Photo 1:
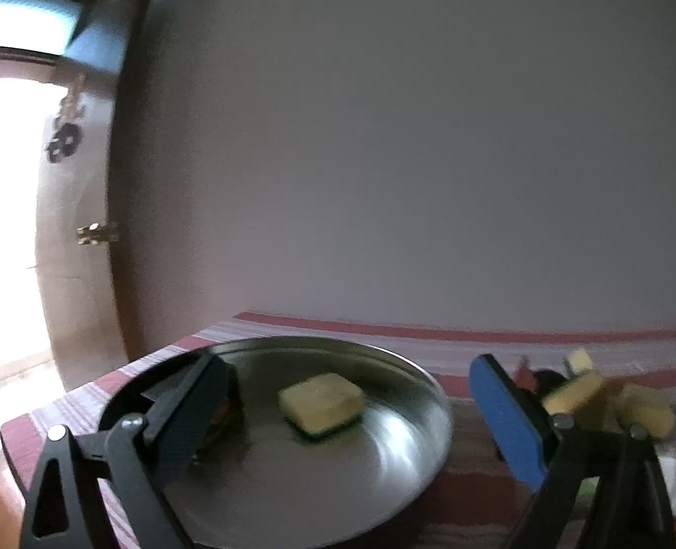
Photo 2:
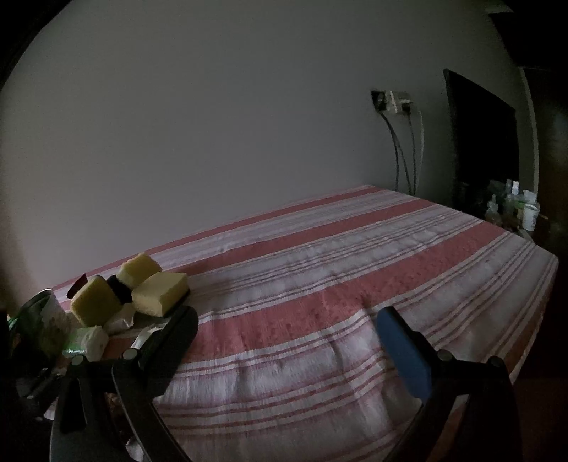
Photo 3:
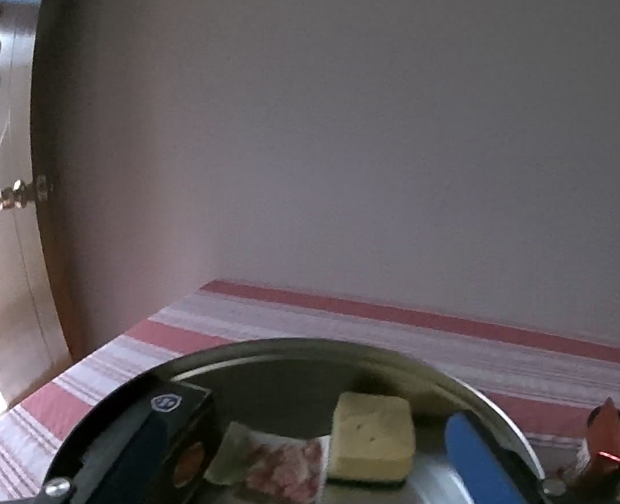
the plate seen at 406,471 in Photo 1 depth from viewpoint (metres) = 0.209
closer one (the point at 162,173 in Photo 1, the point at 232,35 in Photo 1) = point at 232,35 in Photo 1
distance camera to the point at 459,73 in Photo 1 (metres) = 0.450
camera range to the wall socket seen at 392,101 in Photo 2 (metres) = 0.527
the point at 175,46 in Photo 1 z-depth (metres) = 0.663
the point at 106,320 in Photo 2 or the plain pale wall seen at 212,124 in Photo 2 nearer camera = point at 106,320 in Photo 2
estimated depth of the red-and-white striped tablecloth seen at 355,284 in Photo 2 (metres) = 0.214
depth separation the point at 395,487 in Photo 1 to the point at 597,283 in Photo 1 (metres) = 0.231
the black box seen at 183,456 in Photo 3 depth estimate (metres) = 0.170
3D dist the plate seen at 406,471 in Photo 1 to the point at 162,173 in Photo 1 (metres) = 0.866
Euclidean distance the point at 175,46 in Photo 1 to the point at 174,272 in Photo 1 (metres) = 0.709
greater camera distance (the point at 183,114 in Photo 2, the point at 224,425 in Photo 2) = point at 183,114 in Photo 2
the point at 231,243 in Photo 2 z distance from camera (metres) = 0.389
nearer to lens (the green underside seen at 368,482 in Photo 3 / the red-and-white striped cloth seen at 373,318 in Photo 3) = green underside
